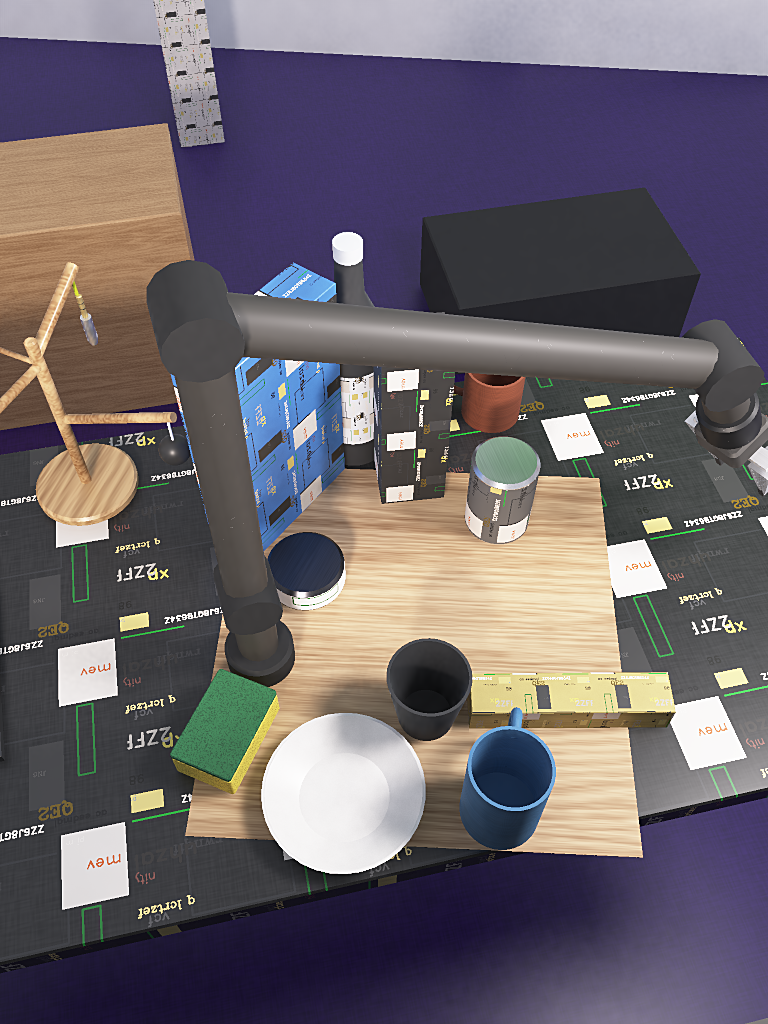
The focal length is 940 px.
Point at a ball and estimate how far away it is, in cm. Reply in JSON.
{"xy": [174, 449], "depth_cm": 98.4}
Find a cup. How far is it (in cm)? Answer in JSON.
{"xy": [428, 686], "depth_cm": 95.8}
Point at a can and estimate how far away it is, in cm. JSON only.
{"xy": [501, 489], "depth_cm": 98.9}
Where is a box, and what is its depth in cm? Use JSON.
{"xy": [572, 700], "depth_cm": 92.0}
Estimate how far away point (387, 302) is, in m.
2.62
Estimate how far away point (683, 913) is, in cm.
166.5
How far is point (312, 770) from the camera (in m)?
0.91
